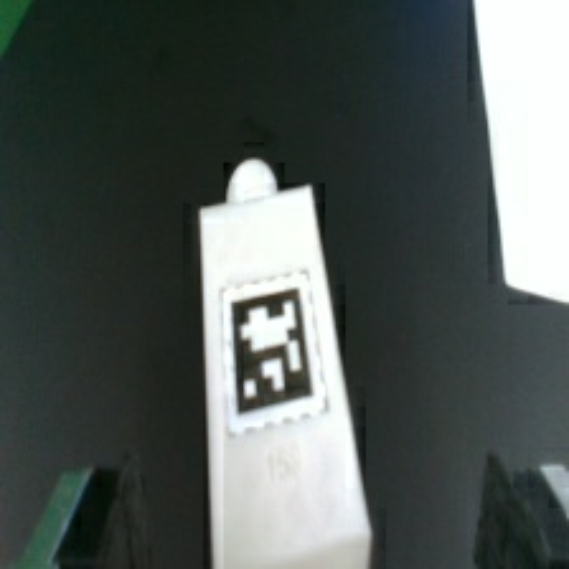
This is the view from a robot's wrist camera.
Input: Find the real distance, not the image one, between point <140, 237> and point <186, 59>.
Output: ~0.068 m
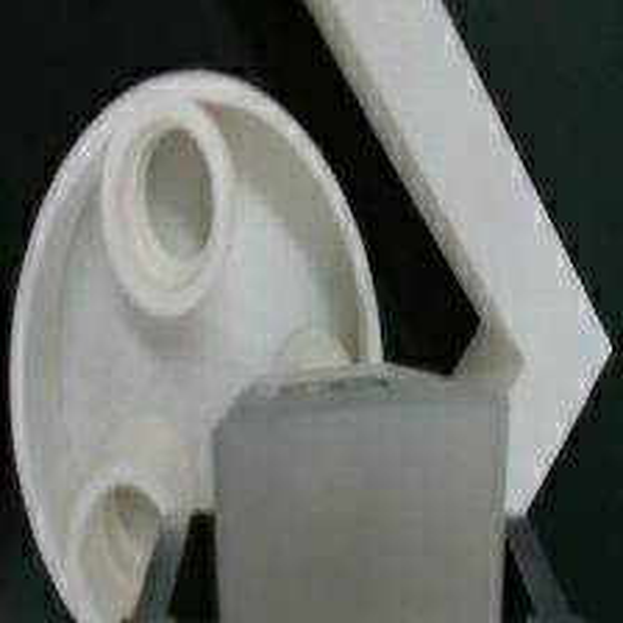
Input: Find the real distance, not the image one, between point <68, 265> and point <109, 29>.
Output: ~0.044 m
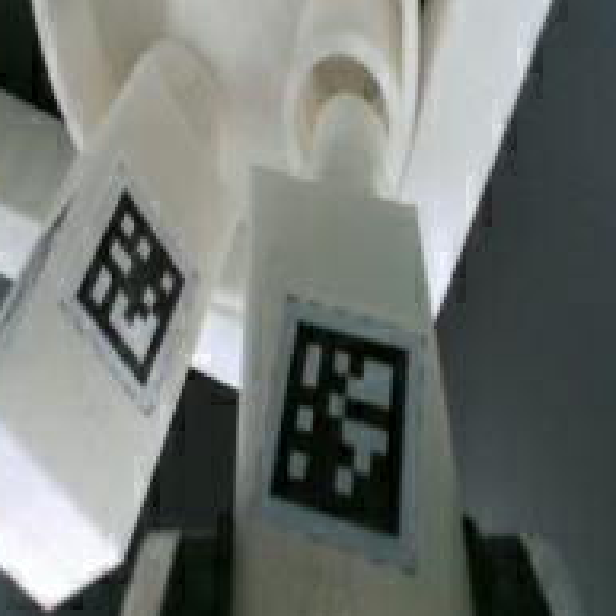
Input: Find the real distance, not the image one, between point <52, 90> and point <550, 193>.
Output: ~0.175 m
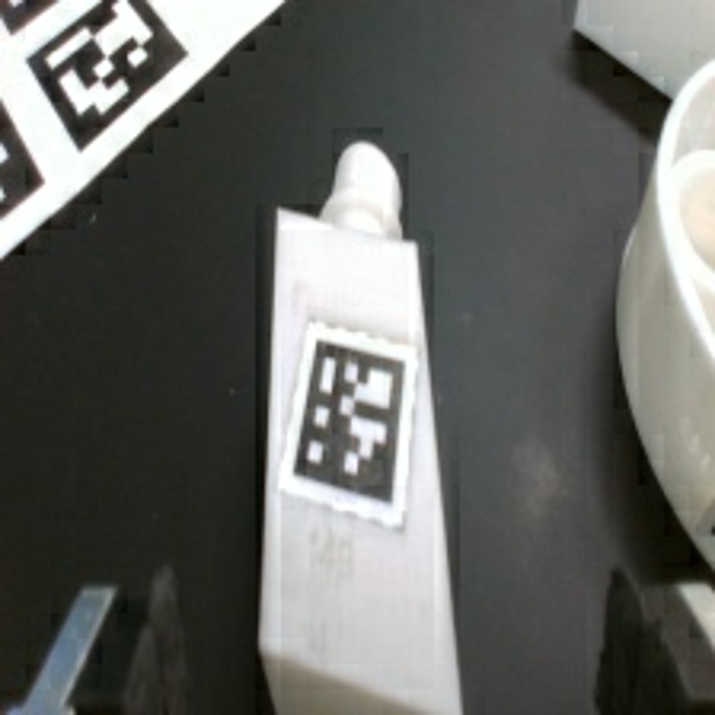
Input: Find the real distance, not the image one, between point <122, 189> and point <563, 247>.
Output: ~0.154 m
